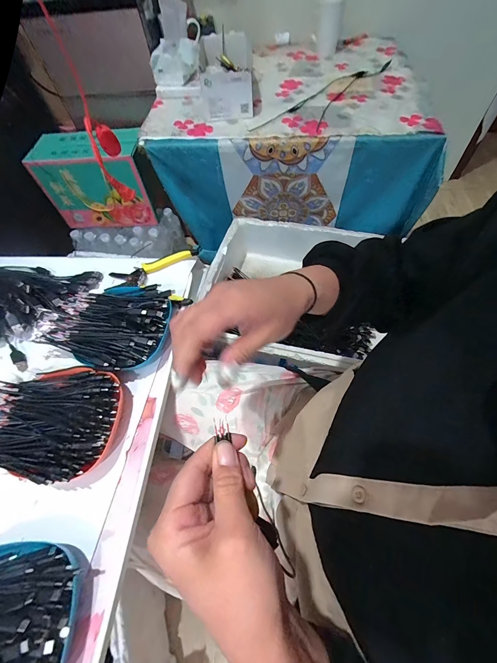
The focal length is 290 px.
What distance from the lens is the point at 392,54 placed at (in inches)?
31.33

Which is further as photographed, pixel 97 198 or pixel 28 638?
pixel 97 198

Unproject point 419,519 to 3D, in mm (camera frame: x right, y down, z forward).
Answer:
(113, 124, 189)

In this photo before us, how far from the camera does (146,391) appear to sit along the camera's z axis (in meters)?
0.403

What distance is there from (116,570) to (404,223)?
0.973 metres

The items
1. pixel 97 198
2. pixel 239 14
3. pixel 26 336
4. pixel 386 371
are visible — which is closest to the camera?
pixel 386 371

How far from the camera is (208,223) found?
891mm

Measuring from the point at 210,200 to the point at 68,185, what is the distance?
43.9 cm

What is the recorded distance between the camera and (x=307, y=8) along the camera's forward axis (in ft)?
2.513

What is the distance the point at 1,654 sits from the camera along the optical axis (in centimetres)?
23.4

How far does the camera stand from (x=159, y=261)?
50.9 cm

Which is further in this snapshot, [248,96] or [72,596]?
[248,96]

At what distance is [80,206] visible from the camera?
93.1cm

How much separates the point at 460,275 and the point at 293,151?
565 millimetres

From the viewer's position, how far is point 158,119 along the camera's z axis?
731mm

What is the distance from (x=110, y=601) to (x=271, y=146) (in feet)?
2.705

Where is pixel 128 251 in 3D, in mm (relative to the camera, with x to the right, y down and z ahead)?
(-409, -274, 976)

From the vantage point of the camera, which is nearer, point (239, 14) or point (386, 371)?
point (386, 371)

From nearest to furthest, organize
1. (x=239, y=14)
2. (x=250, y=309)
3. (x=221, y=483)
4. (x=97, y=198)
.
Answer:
(x=221, y=483) < (x=250, y=309) < (x=97, y=198) < (x=239, y=14)

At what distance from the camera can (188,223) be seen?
892 millimetres

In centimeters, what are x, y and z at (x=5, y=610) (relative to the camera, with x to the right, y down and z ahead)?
(-22.0, 25.2, 25.8)

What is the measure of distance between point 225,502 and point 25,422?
30.5 centimetres

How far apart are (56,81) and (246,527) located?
1159mm
